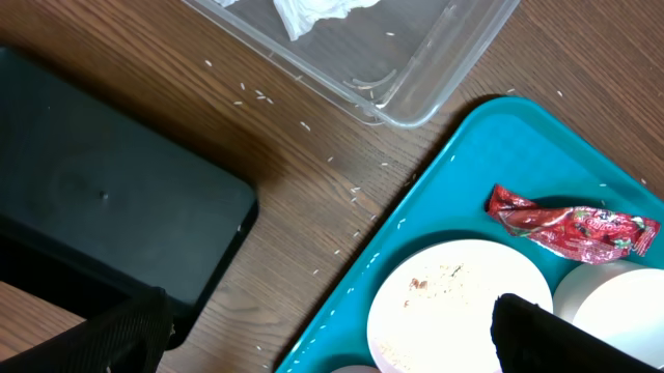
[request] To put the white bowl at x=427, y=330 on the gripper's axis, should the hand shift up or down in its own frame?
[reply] down
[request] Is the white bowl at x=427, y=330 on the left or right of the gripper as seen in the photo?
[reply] right
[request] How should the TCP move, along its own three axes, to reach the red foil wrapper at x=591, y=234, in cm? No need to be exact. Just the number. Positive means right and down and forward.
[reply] [23, 10, 18]
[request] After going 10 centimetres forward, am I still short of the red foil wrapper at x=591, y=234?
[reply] Yes.
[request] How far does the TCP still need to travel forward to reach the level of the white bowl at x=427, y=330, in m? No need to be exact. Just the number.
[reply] 0.18
